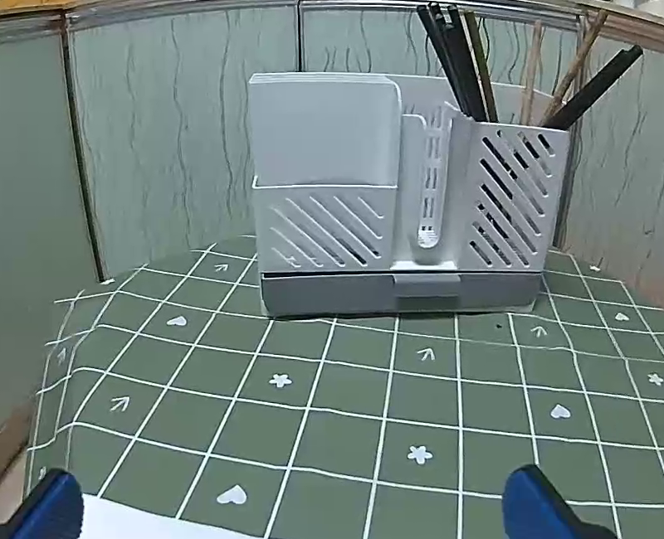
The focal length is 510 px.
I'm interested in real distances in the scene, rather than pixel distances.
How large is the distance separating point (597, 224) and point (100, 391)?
0.798 meters

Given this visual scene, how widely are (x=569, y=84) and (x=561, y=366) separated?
0.717 feet

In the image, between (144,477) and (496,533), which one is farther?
(144,477)

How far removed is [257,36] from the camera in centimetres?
77.2

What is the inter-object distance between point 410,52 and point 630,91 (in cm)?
36.2

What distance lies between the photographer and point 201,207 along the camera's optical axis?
93.0cm

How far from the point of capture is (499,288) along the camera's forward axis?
40.9cm

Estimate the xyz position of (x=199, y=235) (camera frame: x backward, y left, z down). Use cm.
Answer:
(-95.8, 25.2, -6.9)

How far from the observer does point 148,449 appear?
0.273 metres

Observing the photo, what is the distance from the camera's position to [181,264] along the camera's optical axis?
1.572ft

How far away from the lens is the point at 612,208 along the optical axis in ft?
2.549

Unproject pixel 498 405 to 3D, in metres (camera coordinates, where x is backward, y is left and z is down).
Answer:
(-0.319, -0.112, 0.087)

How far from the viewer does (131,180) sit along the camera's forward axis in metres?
0.923

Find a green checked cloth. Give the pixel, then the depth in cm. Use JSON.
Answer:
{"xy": [373, 430], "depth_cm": 29.6}

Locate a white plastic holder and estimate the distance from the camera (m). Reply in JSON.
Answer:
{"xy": [397, 215], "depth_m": 0.384}

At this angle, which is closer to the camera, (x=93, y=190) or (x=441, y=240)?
(x=441, y=240)

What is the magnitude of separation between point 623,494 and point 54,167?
975 millimetres

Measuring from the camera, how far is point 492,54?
72.6cm
